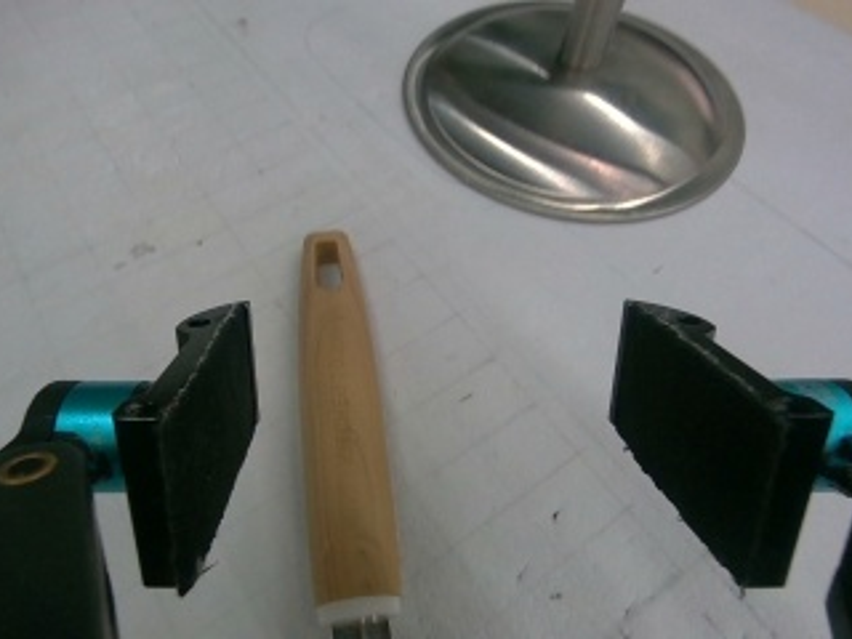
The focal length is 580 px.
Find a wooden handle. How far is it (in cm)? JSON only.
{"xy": [352, 536], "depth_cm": 13.7}
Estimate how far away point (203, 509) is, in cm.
7.8
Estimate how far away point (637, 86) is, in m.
0.24
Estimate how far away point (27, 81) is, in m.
0.26
